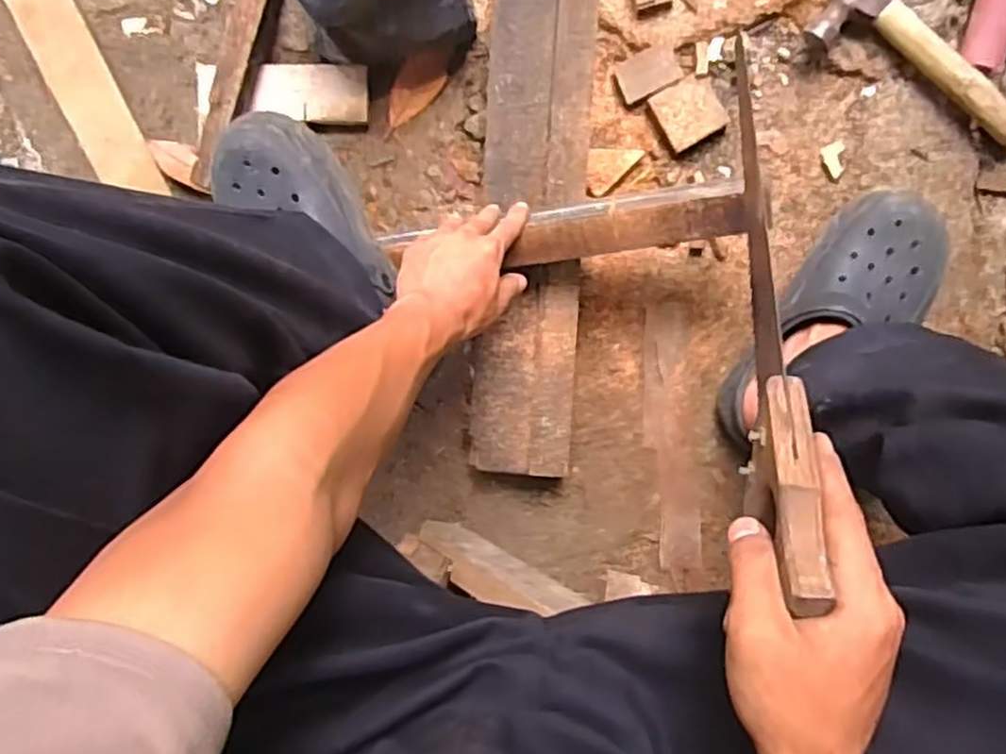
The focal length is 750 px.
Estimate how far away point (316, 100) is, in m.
0.760
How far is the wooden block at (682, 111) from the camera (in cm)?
74.8
